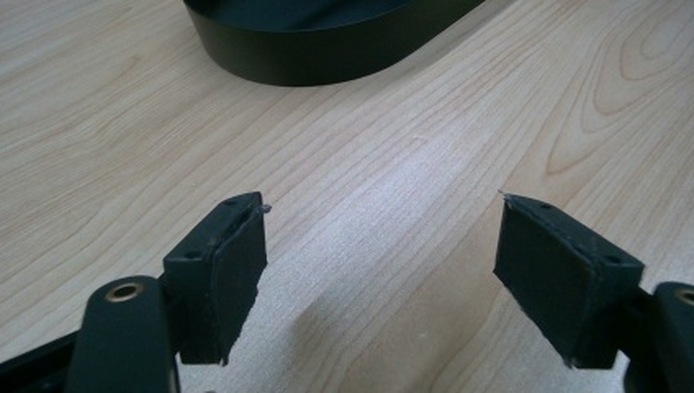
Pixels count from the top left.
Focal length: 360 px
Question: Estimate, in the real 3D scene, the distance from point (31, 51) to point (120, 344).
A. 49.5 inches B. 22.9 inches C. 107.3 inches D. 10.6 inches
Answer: D.

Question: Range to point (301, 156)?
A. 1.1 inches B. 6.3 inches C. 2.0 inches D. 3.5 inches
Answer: B.

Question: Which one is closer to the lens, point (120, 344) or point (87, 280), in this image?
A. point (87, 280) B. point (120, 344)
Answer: B.

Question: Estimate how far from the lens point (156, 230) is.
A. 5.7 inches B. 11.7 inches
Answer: A.

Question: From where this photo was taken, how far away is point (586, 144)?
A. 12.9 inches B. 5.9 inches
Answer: B.

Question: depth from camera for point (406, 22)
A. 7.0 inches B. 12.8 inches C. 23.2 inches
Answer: A.

